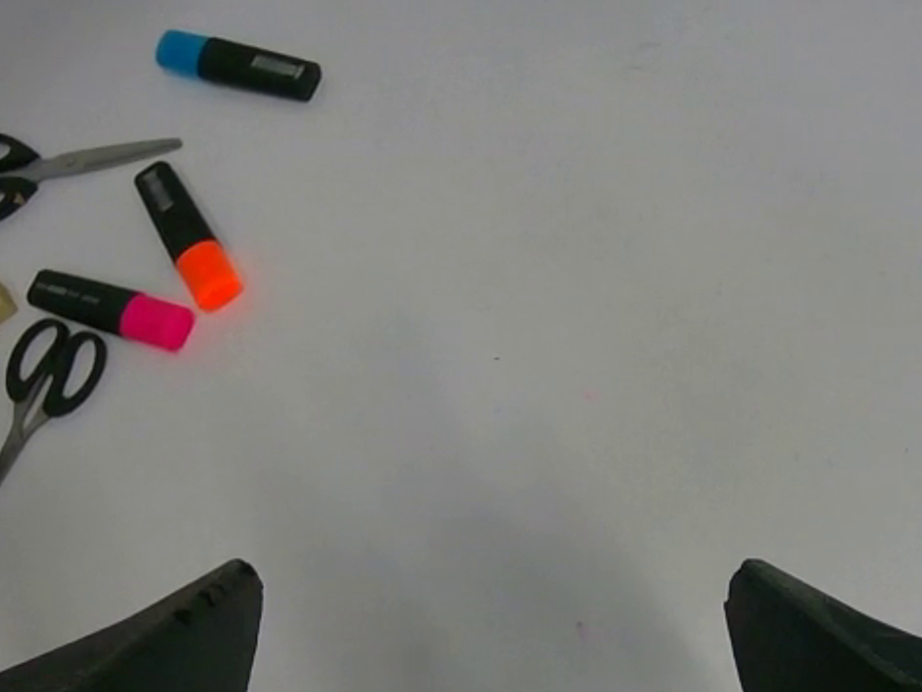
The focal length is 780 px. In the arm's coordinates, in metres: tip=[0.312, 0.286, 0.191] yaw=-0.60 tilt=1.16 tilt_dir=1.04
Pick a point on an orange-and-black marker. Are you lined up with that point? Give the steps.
Orange-and-black marker: pixel (199, 256)
Going straight down, the gripper lands at: (580, 653)
Offset right in the picture ≈ -0.194 m
Offset up in the picture ≈ 0.211 m
Picture right, in the arm's axes = (cos(yaw), sin(yaw)) = (cos(-0.60), sin(-0.60)) = (0.825, -0.565)
Picture up, in the arm's axes = (-sin(yaw), cos(yaw)) = (0.565, 0.825)
Move = offset right × picture right + offset up × picture up = -0.194 × (0.825, -0.565) + 0.211 × (0.565, 0.825) = (-0.041, 0.284) m
Target = tip + move = (0.312, 0.286) + (-0.041, 0.284) = (0.271, 0.570) m
Distance to move = √((-0.041)² + 0.284²) = 0.287 m
Lined up (within 0.02 m)? 0.287 ≥ 0.02, so no
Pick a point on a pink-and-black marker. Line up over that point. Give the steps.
Pink-and-black marker: pixel (120, 311)
Going straight down, the gripper lands at: (580, 653)
Offset right in the picture ≈ -0.237 m
Offset up in the picture ≈ 0.183 m
Picture right, in the arm's axes = (cos(yaw), sin(yaw)) = (cos(-0.60), sin(-0.60)) = (0.825, -0.565)
Picture up, in the arm's axes = (-sin(yaw), cos(yaw)) = (0.565, 0.825)
Move = offset right × picture right + offset up × picture up = -0.237 × (0.825, -0.565) + 0.183 × (0.565, 0.825) = (-0.092, 0.285) m
Target = tip + move = (0.312, 0.286) + (-0.092, 0.285) = (0.220, 0.571) m
Distance to move = √((-0.092)² + 0.285²) = 0.299 m
Lined up before the move (within 0.02 m)? 0.299 ≥ 0.02, so no
